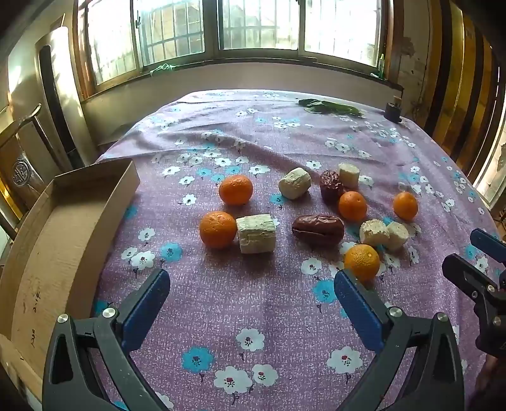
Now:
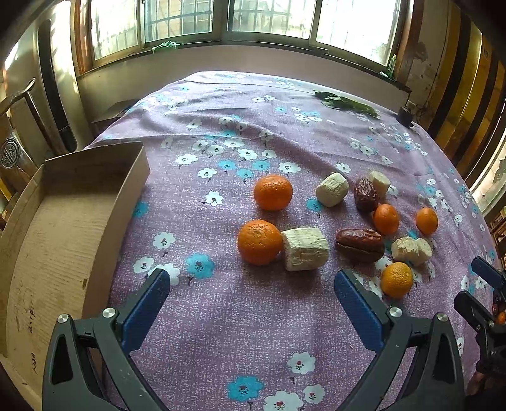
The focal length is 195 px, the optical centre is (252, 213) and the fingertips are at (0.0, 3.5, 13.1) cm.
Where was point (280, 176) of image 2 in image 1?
[239, 176]
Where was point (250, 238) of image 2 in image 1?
[206, 225]
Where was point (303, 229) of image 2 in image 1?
[254, 216]
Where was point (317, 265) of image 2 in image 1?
[268, 247]
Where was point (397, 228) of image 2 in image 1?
[366, 214]
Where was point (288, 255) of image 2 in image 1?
[239, 238]
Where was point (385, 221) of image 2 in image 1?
[349, 207]
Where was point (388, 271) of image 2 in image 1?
[349, 253]
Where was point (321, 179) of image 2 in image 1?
[284, 176]
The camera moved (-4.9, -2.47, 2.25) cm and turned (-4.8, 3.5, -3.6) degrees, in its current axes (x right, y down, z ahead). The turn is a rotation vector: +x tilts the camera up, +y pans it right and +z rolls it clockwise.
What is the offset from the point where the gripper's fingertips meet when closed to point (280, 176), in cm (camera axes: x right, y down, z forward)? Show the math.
Match in image 1: (239, 176)
Lens distortion: small
Without the rotation = (239, 176) rotated by (4.8, -3.5, 3.6) degrees = (230, 157)
Shift in x = 230 - 280 = -50 px
Pixels from centre = 230 - 252 = -22 px
Depth = (focal length * move right - pixels from centre * move ahead) / shift = (195 * (-4.9) - (-22) * 2.25) / (-50) = (-955.5 - (-49.5)) / (-50) = -906 / (-50) = 18.1 cm
Right of the camera = (x - centre x) * depth / focal length = (280 - 252) * 18.1 / 195 = 2.6 cm
Down from the camera = (y - centre y) * depth / focal length = (176 - 213) * 18.1 / 195 = -3.4 cm
From the fingertips = (right, down, depth) - fingertips = (2.6, -3.4, 18.1) - (0.0, 3.5, 13.1) = (2.6, -6.9, 5.0) cm
If I closed now, would that point be between the fingertips? no
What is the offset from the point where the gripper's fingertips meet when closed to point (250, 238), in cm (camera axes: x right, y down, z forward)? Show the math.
Match in image 1: (206, 225)
Lens distortion: small
Without the rotation = (206, 225) rotated by (4.8, -3.5, 3.6) degrees = (193, 205)
Shift in x = 193 - 250 = -57 px
Pixels from centre = 193 - 252 = -59 px
Depth = (focal length * move right - pixels from centre * move ahead) / shift = (195 * (-4.9) - (-59) * 2.25) / (-57) = (-955.5 - (-132.75)) / (-57) = -822.75 / (-57) = 14.4 cm
Right of the camera = (x - centre x) * depth / focal length = (250 - 252) * 14.4 / 195 = -0.1 cm
Down from the camera = (y - centre y) * depth / focal length = (238 - 213) * 14.4 / 195 = 1.8 cm
From the fingertips = (right, down, depth) - fingertips = (-0.1, 1.8, 14.4) - (0.0, 3.5, 13.1) = (-0.1, -1.7, 1.3) cm
If I closed now, would that point be between the fingertips? no
